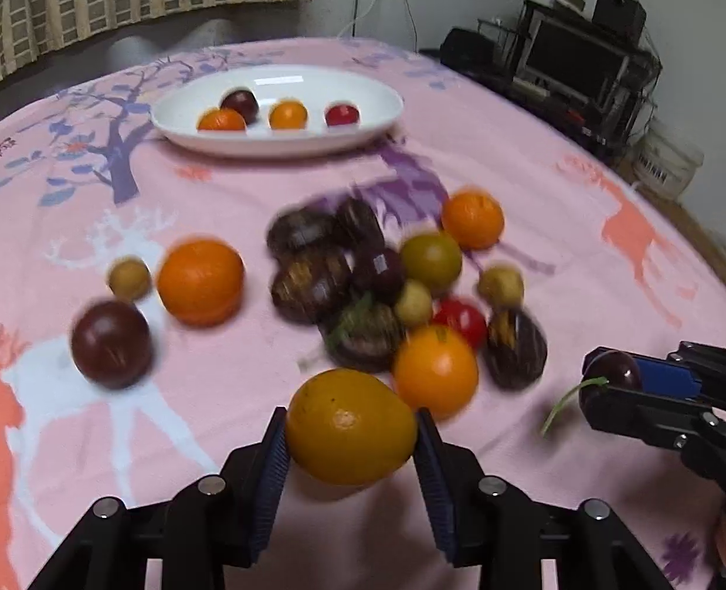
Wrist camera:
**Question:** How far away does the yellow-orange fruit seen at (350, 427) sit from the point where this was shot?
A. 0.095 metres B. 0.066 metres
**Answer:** A. 0.095 metres

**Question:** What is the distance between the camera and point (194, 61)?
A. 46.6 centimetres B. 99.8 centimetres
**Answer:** A. 46.6 centimetres

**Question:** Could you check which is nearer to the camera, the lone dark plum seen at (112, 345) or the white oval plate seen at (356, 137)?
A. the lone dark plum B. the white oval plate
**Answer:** A. the lone dark plum

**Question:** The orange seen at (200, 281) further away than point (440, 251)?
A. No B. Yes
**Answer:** A. No

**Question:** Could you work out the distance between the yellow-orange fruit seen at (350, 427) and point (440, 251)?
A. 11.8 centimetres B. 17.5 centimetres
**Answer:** A. 11.8 centimetres

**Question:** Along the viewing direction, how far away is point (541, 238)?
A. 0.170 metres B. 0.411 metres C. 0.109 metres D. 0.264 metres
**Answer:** D. 0.264 metres

